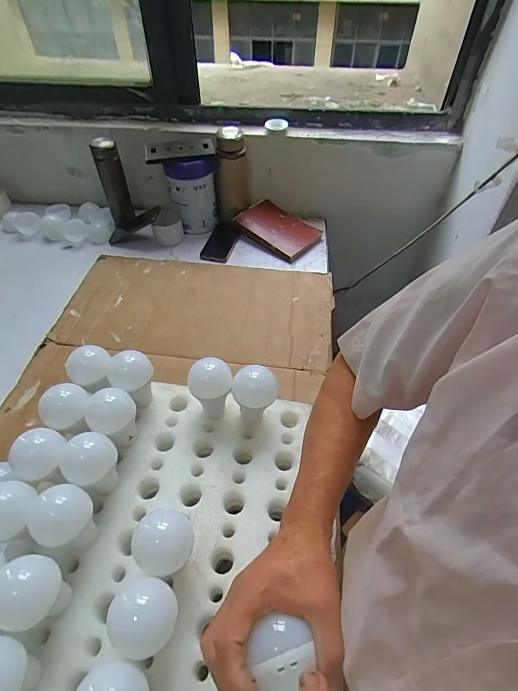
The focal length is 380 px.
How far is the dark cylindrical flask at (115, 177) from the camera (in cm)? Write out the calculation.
Edge pixels: (98, 138), (126, 229)
True size ≈ 25.8 cm
Size in the image = √((126 - 98)² + (229 - 138)²) = 95 px
Depth = focal length · true size / size in the image = 380 · 25.8 / 95 = 103.2 cm
